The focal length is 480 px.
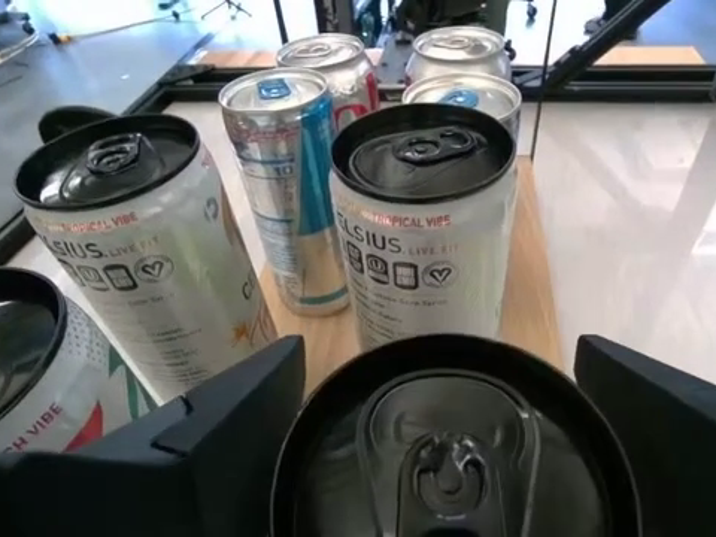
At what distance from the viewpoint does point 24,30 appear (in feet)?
10.060

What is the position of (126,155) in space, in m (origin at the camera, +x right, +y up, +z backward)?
(-0.076, 0.037, -0.164)

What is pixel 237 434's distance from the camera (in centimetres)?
7.4

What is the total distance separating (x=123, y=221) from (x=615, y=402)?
138 millimetres

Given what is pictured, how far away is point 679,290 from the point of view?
0.352m

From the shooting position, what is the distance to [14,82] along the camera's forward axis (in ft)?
8.887

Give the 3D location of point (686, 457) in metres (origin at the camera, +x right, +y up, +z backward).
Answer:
(0.050, -0.029, -0.068)

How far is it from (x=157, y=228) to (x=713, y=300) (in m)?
0.381

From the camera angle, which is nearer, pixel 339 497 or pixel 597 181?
pixel 339 497

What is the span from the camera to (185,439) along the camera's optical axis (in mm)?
63

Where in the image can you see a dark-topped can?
(445, 439)

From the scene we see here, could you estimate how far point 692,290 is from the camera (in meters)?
0.351

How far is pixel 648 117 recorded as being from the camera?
1.874 feet

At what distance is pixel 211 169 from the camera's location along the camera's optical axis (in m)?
0.168

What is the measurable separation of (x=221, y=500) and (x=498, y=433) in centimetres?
4.5

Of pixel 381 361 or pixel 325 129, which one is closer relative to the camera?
pixel 381 361

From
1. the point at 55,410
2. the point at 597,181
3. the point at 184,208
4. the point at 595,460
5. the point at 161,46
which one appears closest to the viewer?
the point at 595,460

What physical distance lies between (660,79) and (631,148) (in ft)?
0.663
